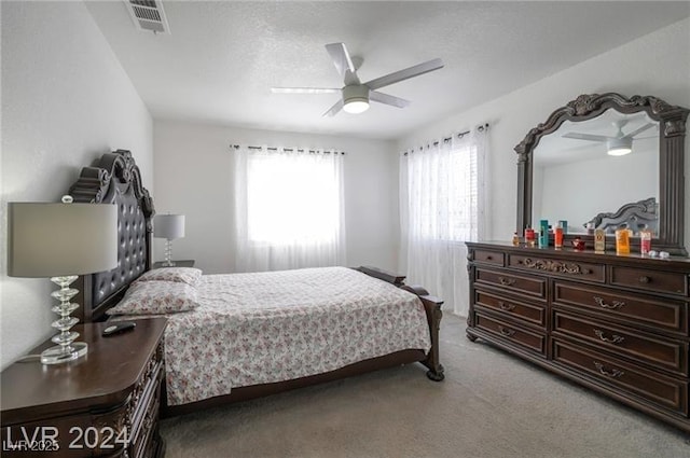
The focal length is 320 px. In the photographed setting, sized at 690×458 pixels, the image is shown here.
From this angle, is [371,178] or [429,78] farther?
[371,178]

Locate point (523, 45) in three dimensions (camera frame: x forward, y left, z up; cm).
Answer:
(250, -141, 145)

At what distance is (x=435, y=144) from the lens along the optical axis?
4.48 meters

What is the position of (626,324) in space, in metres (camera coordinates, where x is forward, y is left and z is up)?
(2.09, -1.87, -0.64)

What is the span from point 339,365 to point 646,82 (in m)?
3.15

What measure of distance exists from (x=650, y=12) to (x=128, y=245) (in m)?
4.14

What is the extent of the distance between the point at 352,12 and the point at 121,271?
2.46 metres

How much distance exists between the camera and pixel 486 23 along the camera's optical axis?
2201mm

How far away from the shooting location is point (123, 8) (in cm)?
201

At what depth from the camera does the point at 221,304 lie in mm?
2324

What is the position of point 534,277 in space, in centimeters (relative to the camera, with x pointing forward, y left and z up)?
(268, -161, -41)

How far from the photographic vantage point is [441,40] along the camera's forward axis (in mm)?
2402

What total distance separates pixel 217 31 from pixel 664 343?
3562mm

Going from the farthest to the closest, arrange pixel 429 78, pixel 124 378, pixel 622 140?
pixel 429 78 → pixel 622 140 → pixel 124 378

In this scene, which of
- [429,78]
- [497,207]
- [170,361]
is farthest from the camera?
[497,207]

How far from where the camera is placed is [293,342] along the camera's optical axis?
2.18 m

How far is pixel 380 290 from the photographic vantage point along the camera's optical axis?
2.70 meters

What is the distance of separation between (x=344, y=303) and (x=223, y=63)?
2.25 meters

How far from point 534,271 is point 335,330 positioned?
1.75 metres

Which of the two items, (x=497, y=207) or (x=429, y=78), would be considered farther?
(x=497, y=207)

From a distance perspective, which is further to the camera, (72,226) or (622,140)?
(622,140)

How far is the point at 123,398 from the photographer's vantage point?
104cm

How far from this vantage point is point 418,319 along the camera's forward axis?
2559 millimetres
